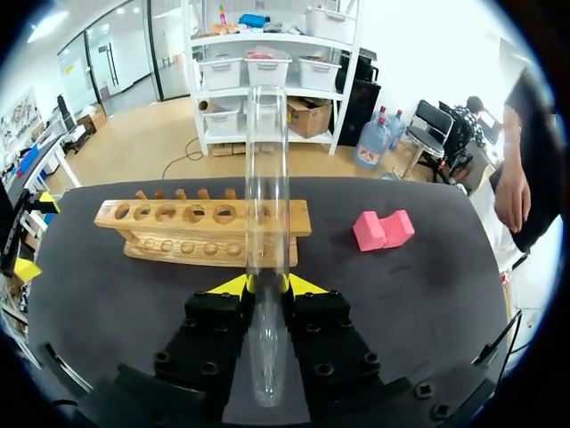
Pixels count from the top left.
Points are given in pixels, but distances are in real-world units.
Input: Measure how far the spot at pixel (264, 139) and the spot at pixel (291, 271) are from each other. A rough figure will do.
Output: ~17 cm
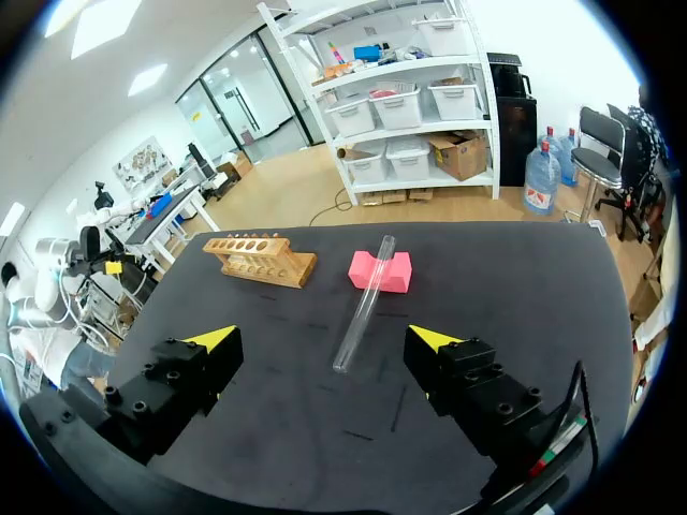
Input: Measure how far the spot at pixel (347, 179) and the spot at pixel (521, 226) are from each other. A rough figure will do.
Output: ~152 cm
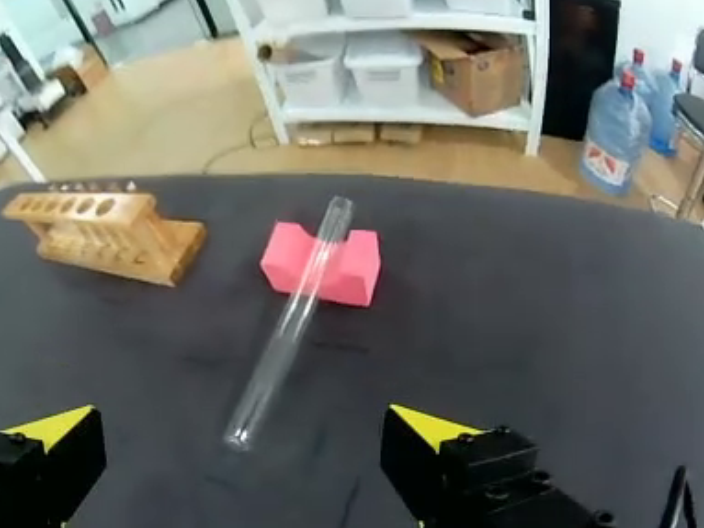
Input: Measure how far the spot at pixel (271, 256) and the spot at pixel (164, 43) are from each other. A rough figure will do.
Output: ~422 cm
